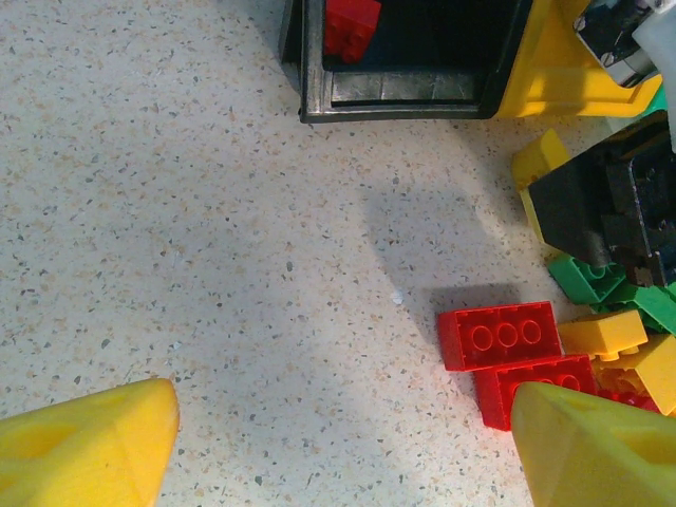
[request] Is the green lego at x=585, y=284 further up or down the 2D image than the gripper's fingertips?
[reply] The green lego at x=585, y=284 is further up in the 2D image.
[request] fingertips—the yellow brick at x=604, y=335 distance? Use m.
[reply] The gap is 0.201 m.
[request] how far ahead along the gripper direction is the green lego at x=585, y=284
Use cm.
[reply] 14.3 cm or so.
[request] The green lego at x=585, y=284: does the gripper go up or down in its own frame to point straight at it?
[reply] For pointing at the green lego at x=585, y=284, the required vertical shift in the gripper frame is down.
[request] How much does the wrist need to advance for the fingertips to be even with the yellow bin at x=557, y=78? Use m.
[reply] Estimated 0.201 m.
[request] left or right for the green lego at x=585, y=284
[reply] Going by the photo, right.
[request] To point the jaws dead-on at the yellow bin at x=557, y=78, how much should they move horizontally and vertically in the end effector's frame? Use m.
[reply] Move the gripper 0.127 m right and 0.055 m up.
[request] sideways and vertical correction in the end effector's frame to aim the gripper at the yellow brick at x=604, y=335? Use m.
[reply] It's 0.146 m right and 0.072 m down.
